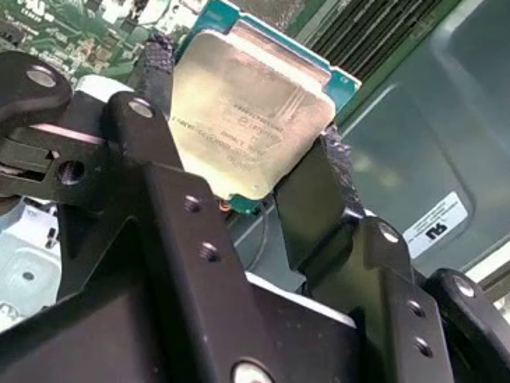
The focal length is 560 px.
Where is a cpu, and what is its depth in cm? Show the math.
Position in the image: (259, 92)
Endpoints: (173, 66), (307, 150)
Span in pixels = sqrt((307 - 173)^2 + (150 - 66)^2) = 158 px
Actual span ≈ 4.2 cm
Depth = focal length * actual span / span in pixels = 560 * 4.2 / 158 = 14.9 cm
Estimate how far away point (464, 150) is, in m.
0.24
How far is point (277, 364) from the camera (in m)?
0.07
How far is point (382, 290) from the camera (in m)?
0.10
